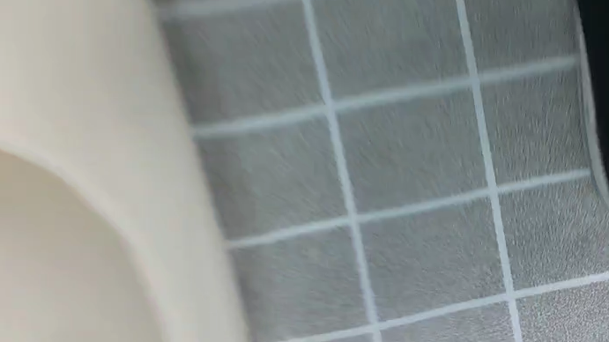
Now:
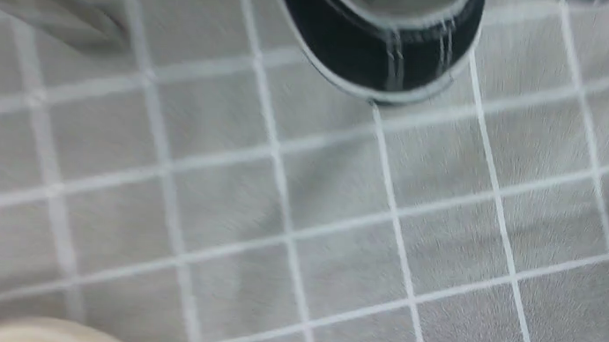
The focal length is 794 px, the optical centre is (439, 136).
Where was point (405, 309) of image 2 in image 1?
out of view
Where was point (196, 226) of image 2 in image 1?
out of view
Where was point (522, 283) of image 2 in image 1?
out of view
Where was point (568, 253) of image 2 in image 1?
out of view
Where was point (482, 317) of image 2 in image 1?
out of view
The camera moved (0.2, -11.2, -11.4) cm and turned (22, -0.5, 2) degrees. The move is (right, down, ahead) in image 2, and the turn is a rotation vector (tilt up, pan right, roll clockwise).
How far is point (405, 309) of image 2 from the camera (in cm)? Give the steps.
In image 1: out of view, so can't triangulate
Depth: about 38.4 cm
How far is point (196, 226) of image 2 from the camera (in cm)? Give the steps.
In image 1: out of view, so can't triangulate
Depth: about 37.7 cm
